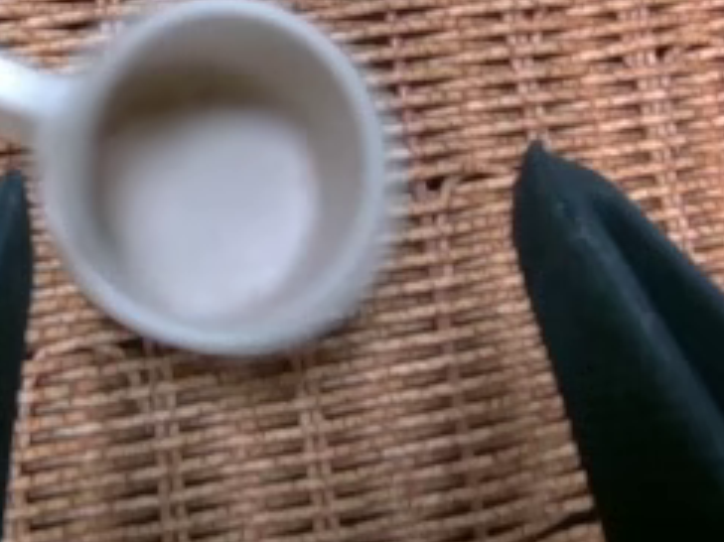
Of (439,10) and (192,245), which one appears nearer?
(192,245)

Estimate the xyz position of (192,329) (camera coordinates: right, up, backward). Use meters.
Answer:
(-0.026, -0.009, -0.146)

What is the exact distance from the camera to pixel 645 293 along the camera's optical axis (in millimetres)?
104

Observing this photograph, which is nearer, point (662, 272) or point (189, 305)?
point (662, 272)

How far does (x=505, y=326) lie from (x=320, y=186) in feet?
0.186

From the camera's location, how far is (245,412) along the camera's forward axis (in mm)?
184

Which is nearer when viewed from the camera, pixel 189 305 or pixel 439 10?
pixel 189 305

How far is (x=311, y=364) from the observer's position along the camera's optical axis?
18.9 centimetres

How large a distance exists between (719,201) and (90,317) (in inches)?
5.44

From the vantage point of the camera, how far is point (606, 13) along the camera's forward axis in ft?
0.711

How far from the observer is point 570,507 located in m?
0.206

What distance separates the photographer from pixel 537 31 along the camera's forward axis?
212mm

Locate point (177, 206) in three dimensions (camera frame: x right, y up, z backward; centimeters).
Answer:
(-3.3, 1.1, -16.8)

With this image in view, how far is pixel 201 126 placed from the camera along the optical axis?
0.552ft

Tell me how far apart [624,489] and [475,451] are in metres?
0.098

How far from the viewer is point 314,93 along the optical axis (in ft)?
0.527

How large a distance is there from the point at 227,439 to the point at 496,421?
0.180 feet

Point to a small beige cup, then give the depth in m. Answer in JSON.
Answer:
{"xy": [213, 168], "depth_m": 0.170}
